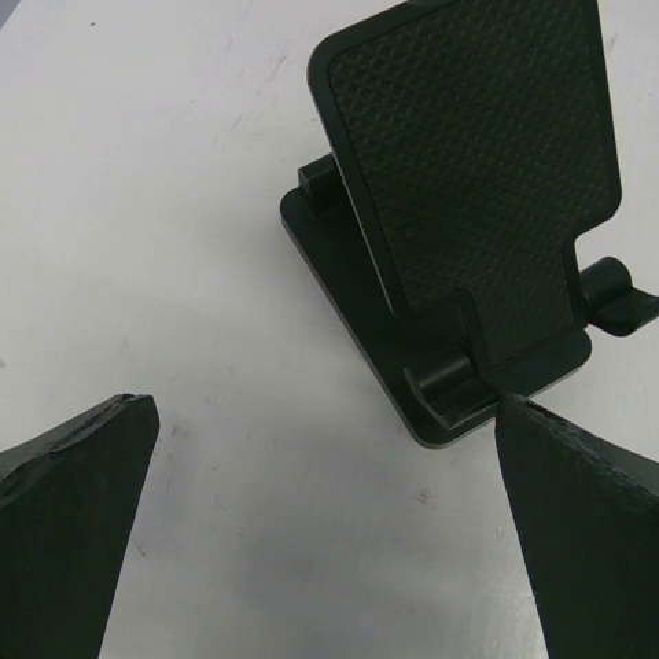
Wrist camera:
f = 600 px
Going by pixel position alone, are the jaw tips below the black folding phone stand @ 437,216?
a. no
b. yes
b
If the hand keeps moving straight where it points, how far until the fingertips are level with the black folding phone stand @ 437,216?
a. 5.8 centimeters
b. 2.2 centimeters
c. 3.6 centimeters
c
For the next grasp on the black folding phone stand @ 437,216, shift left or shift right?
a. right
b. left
a
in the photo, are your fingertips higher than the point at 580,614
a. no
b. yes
b
